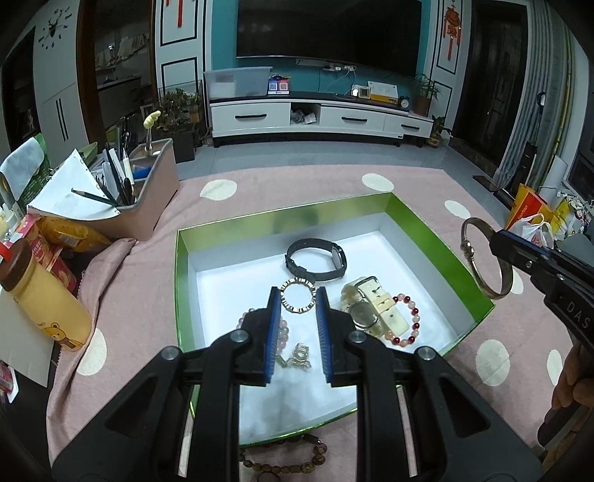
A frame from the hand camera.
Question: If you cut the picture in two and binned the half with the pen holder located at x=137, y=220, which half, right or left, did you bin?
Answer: Left.

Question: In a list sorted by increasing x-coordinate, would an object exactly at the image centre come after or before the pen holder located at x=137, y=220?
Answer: After.

